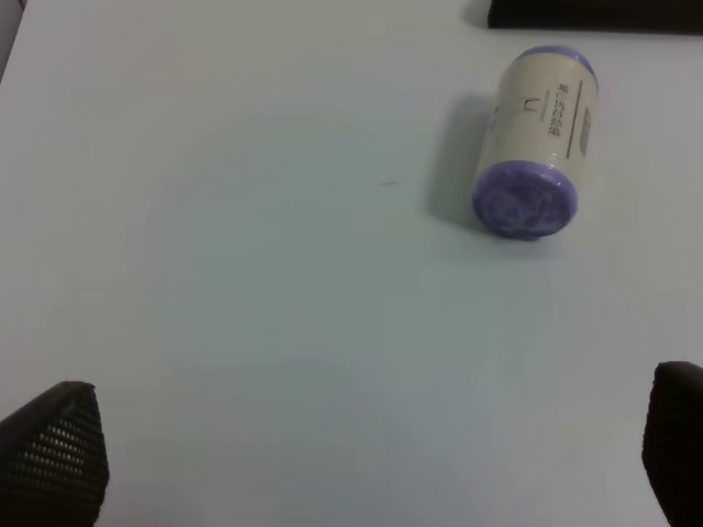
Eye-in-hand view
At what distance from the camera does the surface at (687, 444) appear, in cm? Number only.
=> 10.7
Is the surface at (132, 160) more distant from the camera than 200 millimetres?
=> Yep
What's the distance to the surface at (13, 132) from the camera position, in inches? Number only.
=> 19.3
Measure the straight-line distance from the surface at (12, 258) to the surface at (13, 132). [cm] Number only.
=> 11.3
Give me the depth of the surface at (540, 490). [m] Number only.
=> 0.342
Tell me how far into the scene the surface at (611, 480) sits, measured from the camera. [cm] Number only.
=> 34.4
